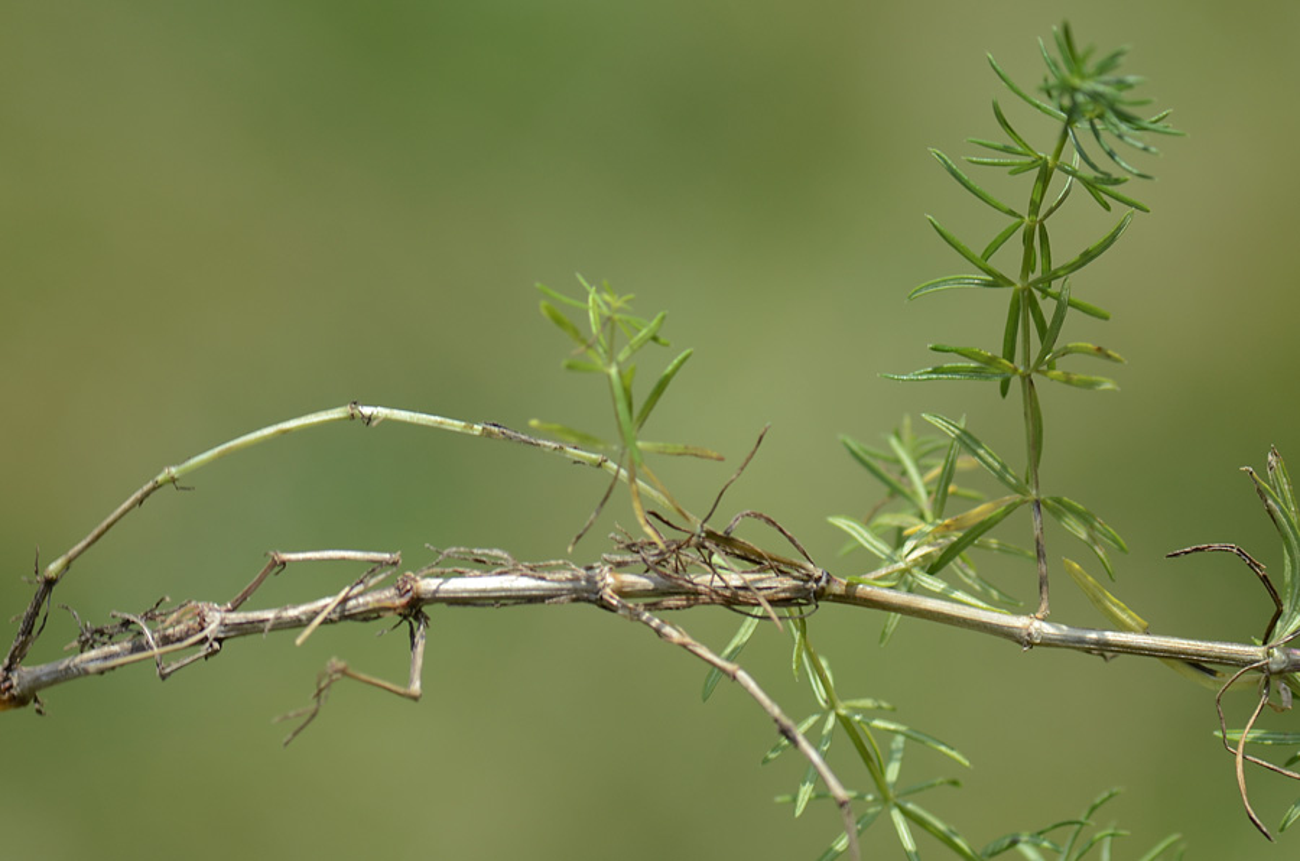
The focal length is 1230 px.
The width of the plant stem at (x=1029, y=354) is 0.1 cm.
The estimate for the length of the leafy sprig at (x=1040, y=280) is 4.4 cm.
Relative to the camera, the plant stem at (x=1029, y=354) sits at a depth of 9.4 cm.
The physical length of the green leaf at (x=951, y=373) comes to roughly 1.0 cm.
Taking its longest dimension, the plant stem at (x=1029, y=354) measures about 3.7 cm.
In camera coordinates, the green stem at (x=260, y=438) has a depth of 9.0 cm.
